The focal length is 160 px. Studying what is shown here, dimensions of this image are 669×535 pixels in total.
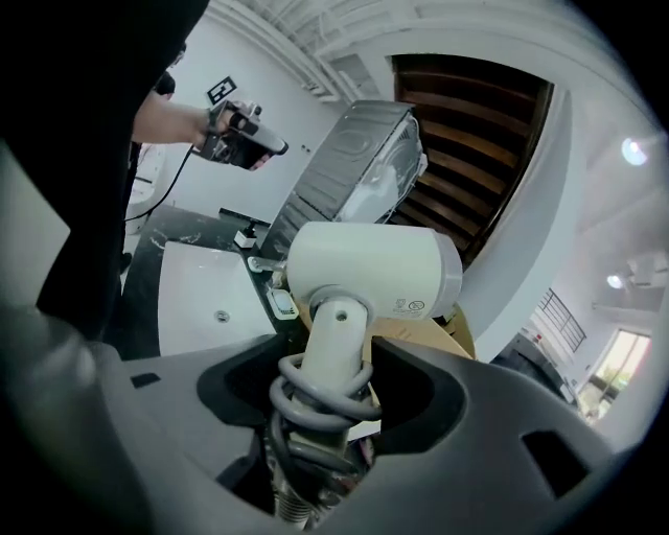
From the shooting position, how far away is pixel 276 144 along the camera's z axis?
0.653 feet

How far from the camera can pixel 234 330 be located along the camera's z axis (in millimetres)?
384

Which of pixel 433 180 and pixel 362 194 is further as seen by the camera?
pixel 433 180

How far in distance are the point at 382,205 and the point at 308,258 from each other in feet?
3.159

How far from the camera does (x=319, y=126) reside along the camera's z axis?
2.059 meters

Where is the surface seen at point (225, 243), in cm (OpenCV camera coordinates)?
(-45.6, -8.4, 58.6)

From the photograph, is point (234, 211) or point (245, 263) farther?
point (234, 211)

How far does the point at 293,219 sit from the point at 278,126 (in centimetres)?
191.4

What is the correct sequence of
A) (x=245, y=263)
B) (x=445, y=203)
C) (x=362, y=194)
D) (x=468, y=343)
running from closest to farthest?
1. (x=468, y=343)
2. (x=245, y=263)
3. (x=362, y=194)
4. (x=445, y=203)

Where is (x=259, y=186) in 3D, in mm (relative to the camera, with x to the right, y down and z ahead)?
(-1139, -1203, 2170)

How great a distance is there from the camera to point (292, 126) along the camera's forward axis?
1858 millimetres

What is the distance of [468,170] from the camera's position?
1069 mm

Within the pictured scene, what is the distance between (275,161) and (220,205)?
3.510 feet

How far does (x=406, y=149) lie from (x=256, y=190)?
2.206 metres

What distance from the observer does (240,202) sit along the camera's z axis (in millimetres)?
2158

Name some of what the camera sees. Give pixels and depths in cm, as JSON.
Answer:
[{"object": "hair dryer", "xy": [366, 271], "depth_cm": 8.7}]

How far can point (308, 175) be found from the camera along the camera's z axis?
0.963m

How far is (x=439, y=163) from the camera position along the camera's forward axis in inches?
48.86
